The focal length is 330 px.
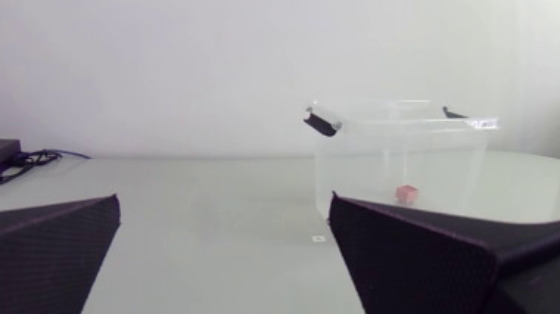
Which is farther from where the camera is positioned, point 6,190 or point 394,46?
point 394,46

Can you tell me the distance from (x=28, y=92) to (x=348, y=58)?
83.1cm

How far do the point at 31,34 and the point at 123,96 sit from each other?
306mm

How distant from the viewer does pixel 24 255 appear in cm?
5.4

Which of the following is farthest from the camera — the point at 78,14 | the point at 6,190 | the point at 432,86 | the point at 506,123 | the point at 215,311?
the point at 506,123

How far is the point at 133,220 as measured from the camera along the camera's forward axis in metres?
0.482

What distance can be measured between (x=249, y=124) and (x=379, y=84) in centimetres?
35.3

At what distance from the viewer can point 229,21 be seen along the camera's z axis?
71.8cm

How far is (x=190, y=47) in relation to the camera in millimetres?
721

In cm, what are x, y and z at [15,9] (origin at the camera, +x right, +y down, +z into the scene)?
(-66.8, -36.8, 59.3)

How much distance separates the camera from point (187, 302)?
1.069 ft

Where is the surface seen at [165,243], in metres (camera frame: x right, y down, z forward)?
(-0.153, 0.123, 0.431)

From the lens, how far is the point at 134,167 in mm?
711

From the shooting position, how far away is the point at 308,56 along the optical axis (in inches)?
30.62

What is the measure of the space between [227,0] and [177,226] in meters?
0.517

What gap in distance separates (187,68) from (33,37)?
0.423 metres

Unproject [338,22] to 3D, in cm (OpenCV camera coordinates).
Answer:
(15.1, -32.2, 76.5)

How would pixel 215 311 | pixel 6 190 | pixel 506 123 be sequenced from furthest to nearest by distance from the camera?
pixel 506 123 → pixel 6 190 → pixel 215 311

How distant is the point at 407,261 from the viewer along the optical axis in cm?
7.5

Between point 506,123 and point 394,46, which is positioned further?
point 506,123

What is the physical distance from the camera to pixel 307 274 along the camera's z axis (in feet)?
1.284

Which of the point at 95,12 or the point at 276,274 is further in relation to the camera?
the point at 95,12

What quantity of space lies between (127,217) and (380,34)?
0.718m
